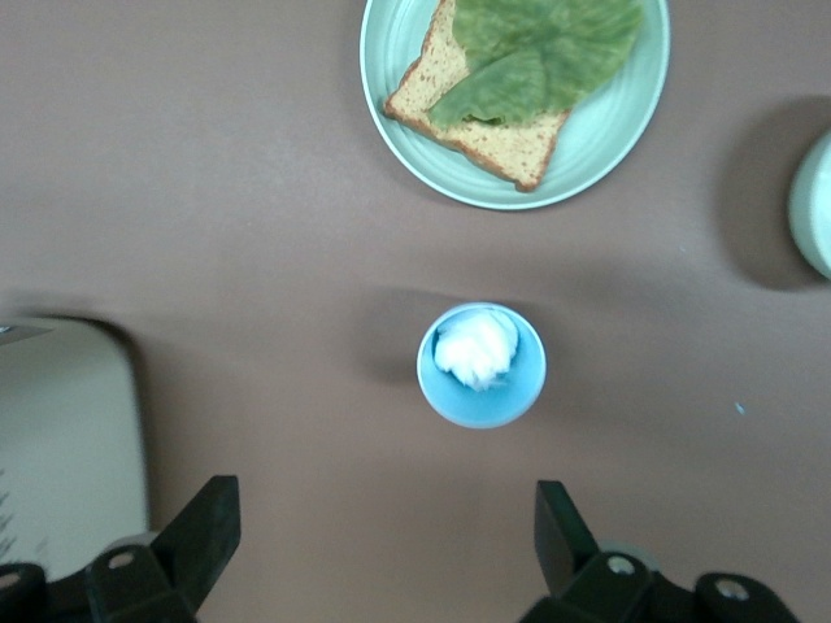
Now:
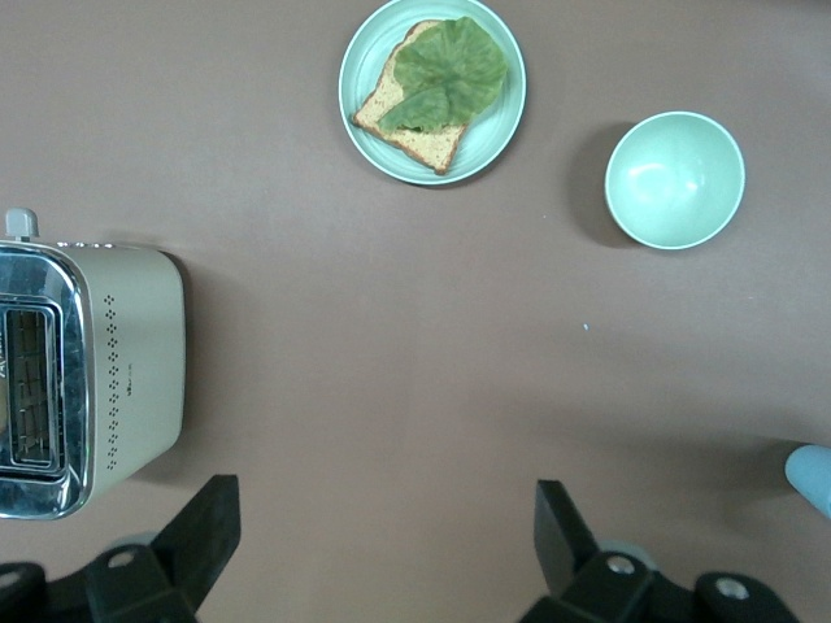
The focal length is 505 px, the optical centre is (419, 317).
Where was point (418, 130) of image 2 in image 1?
[495, 123]
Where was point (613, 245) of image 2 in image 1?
[788, 288]
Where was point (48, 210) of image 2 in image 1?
out of view
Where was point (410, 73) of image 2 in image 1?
[480, 27]
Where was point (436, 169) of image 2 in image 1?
[522, 184]
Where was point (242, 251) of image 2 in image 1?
[217, 315]
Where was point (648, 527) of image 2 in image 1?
out of view
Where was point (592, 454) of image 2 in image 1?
hidden
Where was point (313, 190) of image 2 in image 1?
[323, 219]
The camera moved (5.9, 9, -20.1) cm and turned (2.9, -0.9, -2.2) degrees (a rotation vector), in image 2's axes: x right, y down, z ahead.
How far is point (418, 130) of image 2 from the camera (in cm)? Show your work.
In image 1: (495, 123)
Lens distortion: small
With the camera's turn undone = (495, 123) rotated by (-2.9, 0.9, 2.2) degrees = (509, 154)
Shift in x = 509 − 418 = 91 px
Pixels from centre = 509 − 419 = 90 px
Depth = (focal length × move right − pixels from centre × move ahead) ÷ shift = (505 × 5.9 − 90 × (-20.1)) ÷ 91 = (2979.5 − (-1809)) ÷ 91 = 4788.5 ÷ 91 = 52.6 cm
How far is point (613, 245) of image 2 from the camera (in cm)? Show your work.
In image 1: (788, 288)
Lens distortion: small
With the camera's turn undone = (788, 288) rotated by (-2.9, 0.9, 2.2) degrees = (800, 328)
Shift in x = 800 − 613 = 187 px
Pixels from centre = 800 − 419 = 381 px
Depth = (focal length × move right − pixels from centre × move ahead) ÷ shift = (505 × 5.9 − 381 × (-20.1)) ÷ 187 = (2979.5 − (-7658.1)) ÷ 187 = 10637.6 ÷ 187 = 56.9 cm
